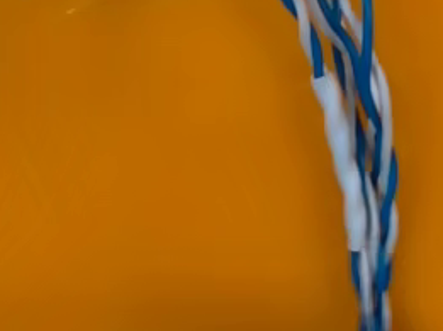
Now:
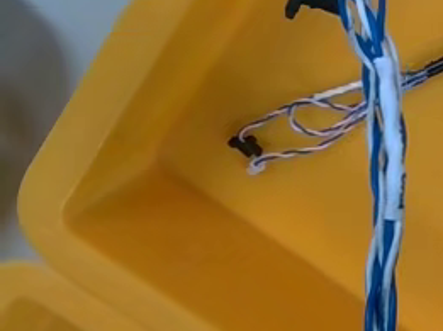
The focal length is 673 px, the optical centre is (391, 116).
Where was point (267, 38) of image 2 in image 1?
out of view
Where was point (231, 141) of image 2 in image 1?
out of view
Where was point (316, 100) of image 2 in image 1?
out of view
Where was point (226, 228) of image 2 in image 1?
out of view
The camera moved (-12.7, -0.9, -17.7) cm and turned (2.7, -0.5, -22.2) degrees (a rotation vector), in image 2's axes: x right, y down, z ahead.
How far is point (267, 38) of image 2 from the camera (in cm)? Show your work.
Match in image 1: out of view, so can't triangulate
Depth ~ 26.4 cm
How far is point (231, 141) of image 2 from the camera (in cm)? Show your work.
Match in image 1: out of view, so can't triangulate
Depth ~ 27.1 cm
